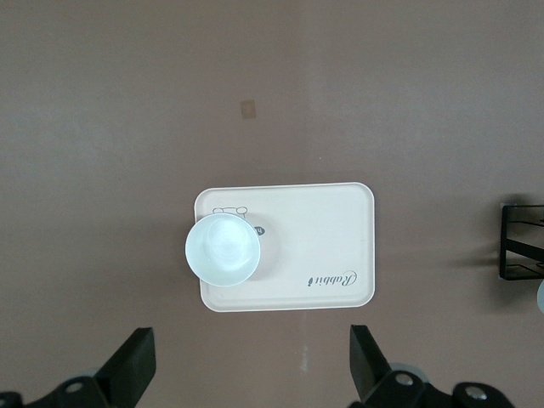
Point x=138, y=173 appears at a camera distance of 56.6 cm.
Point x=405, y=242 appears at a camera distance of 57.5 cm.
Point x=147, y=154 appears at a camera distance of 56.2 cm.
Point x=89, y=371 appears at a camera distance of 60.4 cm.
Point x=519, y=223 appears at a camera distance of 56.5 cm.
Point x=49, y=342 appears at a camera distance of 60.4 cm.
